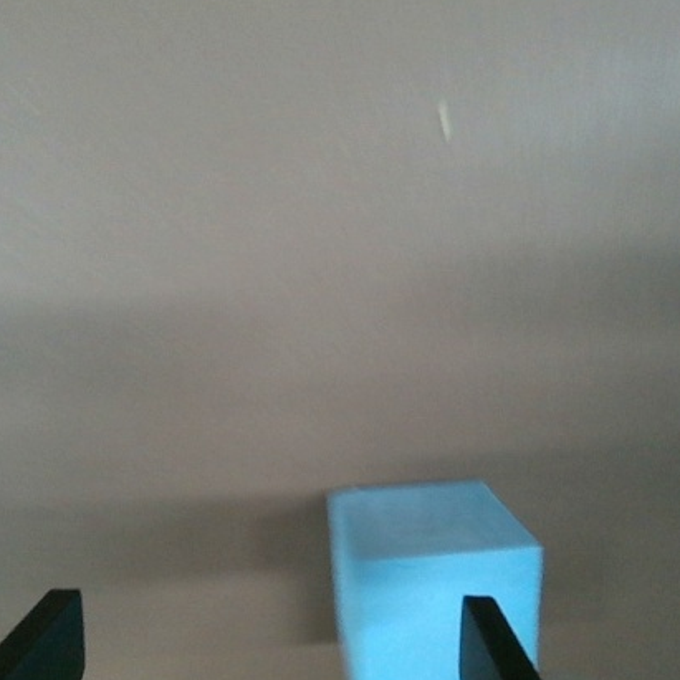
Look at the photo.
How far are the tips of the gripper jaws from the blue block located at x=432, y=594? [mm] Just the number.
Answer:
55
